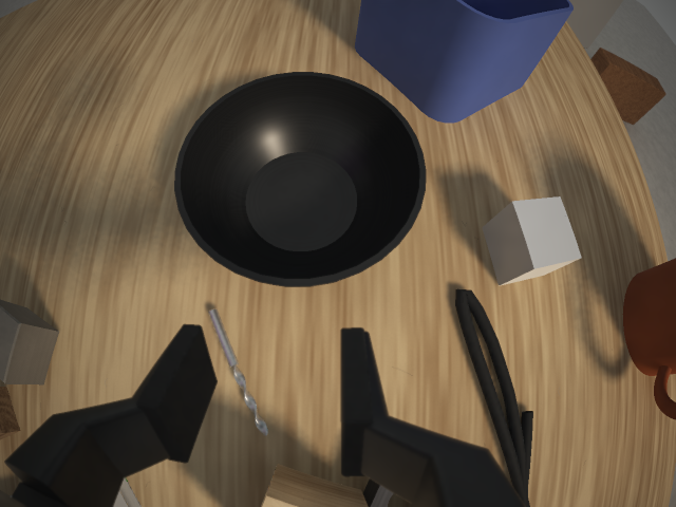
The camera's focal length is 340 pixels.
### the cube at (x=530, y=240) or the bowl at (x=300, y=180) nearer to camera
The cube is closest.

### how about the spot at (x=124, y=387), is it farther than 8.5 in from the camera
No.

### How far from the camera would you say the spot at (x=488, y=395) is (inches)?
Its depth is about 6.0 in.

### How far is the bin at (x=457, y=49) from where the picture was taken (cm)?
I'd estimate 15.4 cm.

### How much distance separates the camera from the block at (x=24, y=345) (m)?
0.121 m or so.

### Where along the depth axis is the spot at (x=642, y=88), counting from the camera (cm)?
About 117.3 cm from the camera.

